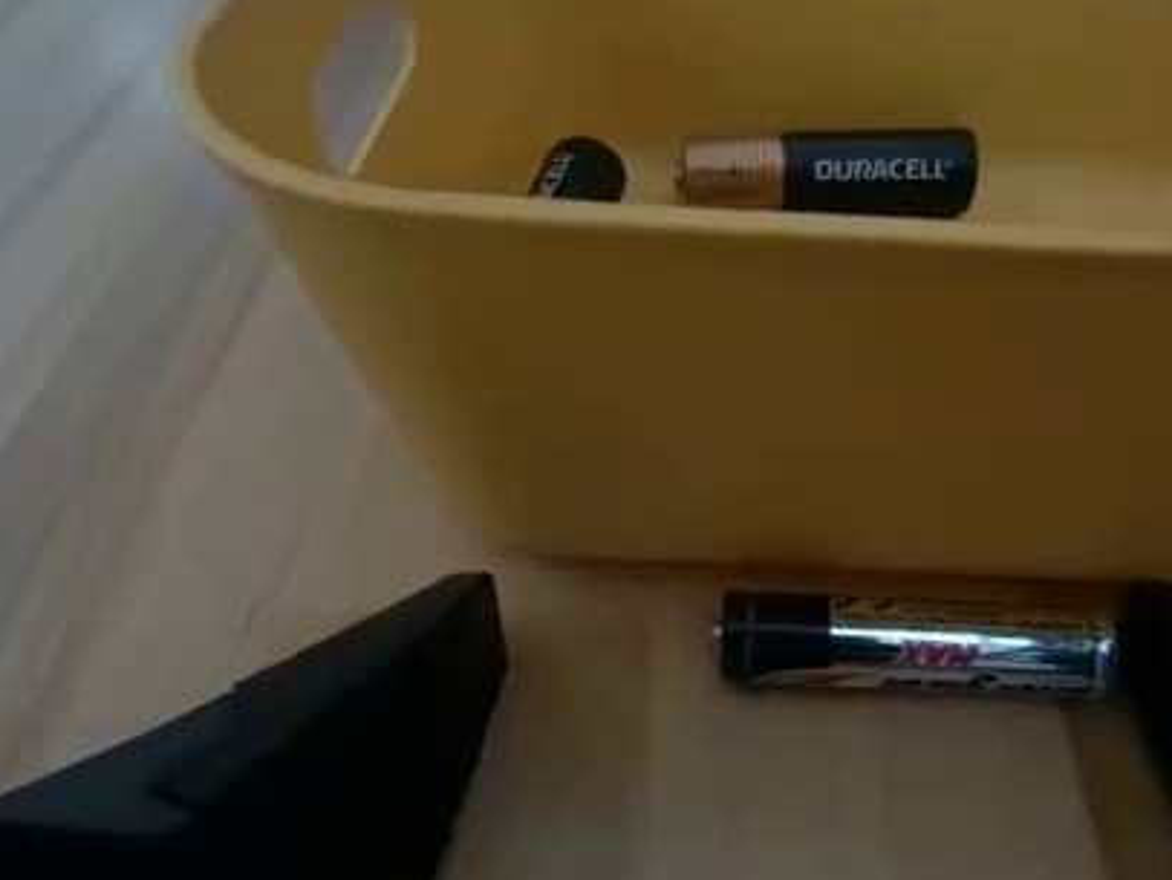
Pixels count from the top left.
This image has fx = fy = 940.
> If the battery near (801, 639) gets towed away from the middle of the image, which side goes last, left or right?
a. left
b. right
a
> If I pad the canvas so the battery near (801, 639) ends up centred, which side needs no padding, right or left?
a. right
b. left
b
